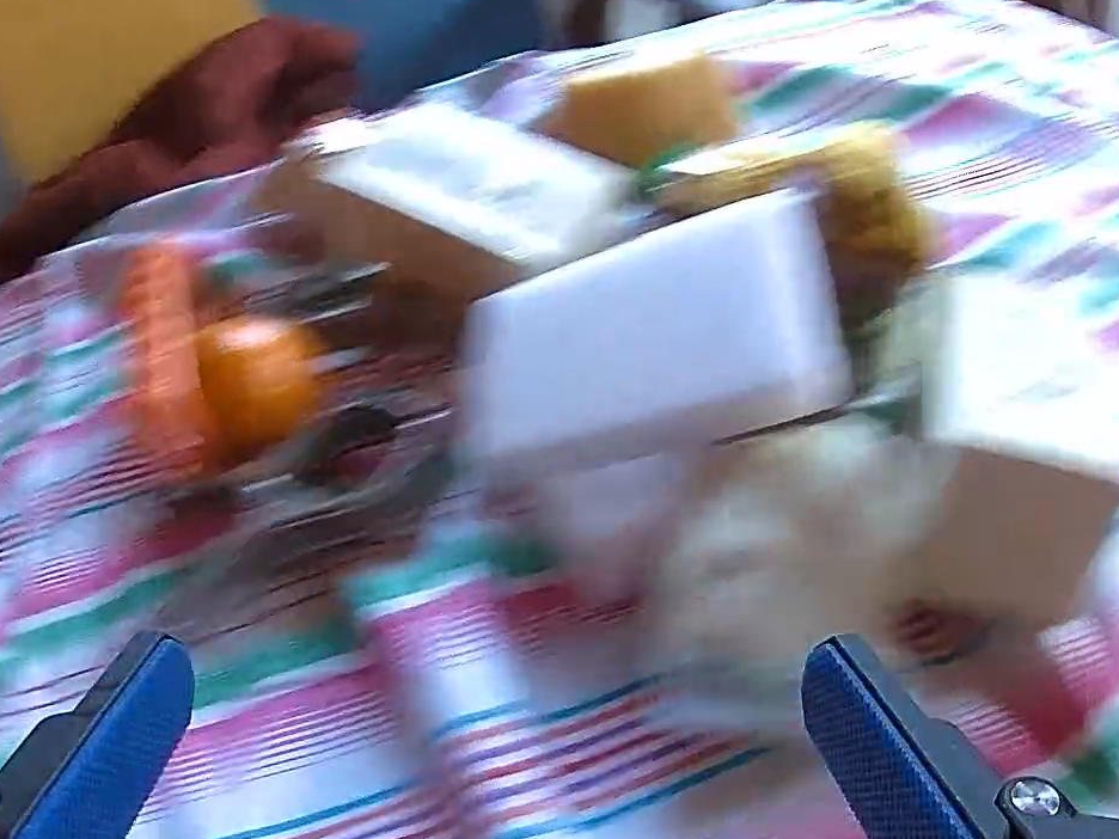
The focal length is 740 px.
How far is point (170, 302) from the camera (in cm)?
26.6
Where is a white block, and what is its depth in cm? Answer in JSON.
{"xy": [655, 348], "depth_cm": 17.3}
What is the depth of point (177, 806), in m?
0.169
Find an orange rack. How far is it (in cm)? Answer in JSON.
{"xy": [159, 360], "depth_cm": 23.7}
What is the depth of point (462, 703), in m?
0.167
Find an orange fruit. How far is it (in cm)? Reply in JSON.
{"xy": [261, 384], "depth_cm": 23.6}
